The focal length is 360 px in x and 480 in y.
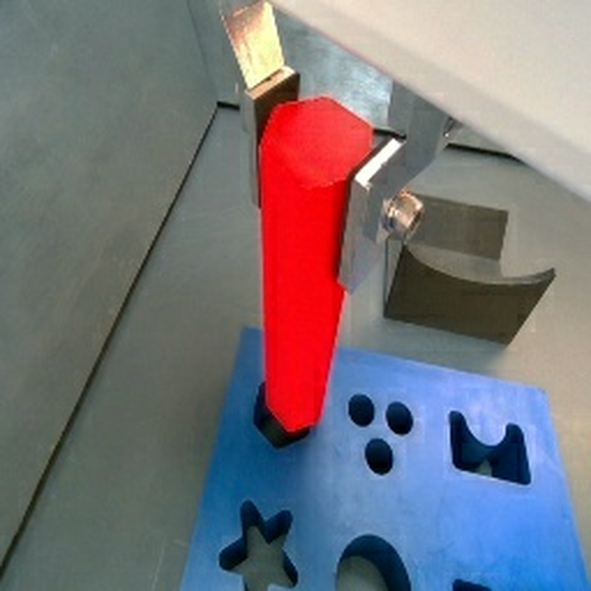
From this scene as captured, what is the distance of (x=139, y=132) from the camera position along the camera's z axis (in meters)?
0.40

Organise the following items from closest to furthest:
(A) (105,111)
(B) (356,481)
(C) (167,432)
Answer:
(B) (356,481) < (C) (167,432) < (A) (105,111)

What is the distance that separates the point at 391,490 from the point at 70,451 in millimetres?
246

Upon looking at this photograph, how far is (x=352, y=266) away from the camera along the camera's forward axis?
0.425 feet

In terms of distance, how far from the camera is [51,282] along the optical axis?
0.976ft

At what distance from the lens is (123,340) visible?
0.34 meters

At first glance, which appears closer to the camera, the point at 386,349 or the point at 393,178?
the point at 393,178

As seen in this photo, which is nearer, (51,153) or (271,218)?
(271,218)

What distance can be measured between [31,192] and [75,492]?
0.605 feet

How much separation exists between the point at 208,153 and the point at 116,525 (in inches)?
13.43

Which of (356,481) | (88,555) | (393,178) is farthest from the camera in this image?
(88,555)

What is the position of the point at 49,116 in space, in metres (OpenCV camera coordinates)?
(-0.211, -0.121, 0.317)

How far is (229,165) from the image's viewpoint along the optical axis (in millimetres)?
460

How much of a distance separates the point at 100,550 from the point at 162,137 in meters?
0.33

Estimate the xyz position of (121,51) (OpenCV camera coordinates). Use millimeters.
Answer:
(-183, -202, 391)

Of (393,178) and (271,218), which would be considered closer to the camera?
(393,178)

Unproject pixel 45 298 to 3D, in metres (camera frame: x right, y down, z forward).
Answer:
(-0.198, 0.001, 0.291)

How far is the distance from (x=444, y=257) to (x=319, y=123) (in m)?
0.30

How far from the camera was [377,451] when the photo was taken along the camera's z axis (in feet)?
0.82

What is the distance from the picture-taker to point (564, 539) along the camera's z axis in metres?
0.21

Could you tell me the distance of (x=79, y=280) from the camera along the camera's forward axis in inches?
12.50

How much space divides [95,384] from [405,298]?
0.28 m

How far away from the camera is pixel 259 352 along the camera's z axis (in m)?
0.27
